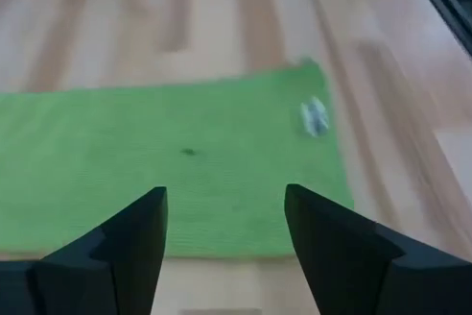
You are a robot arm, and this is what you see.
Question: How far ahead of your fingertips is the towel at (x=117, y=165), counting only the way the gripper faces? Round it.
Answer: 13 cm

Question: For this frame, decide whether the end effector is aligned with the towel at (x=117, y=165) to within 5 cm.
Answer: No

